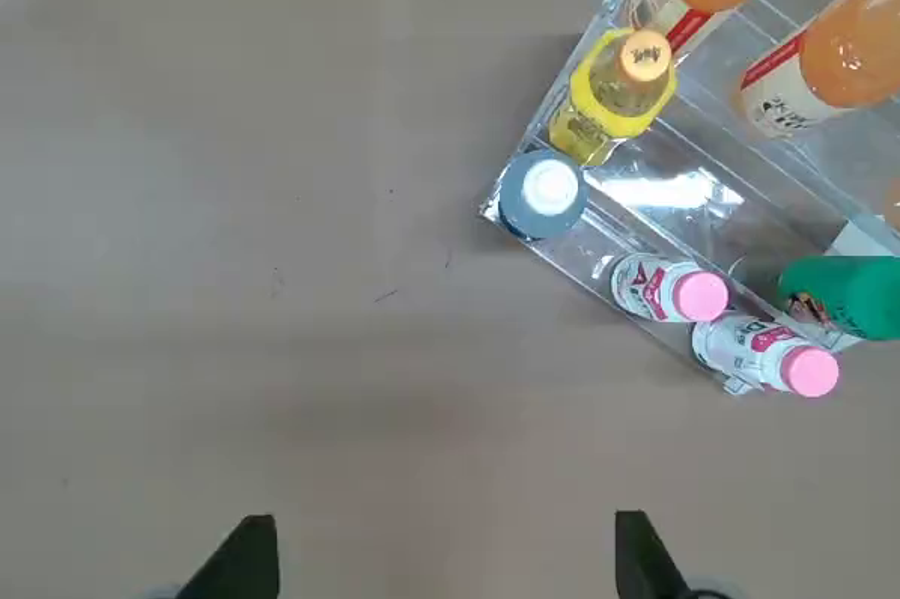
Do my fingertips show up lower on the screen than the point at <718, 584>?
no

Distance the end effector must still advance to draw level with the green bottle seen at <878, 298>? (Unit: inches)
approximately 10.7 in

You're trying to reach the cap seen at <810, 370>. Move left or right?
right

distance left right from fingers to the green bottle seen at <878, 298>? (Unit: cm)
29.5 cm right

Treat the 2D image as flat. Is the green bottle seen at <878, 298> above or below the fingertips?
above

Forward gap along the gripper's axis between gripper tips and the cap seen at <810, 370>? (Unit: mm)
approximately 300 mm

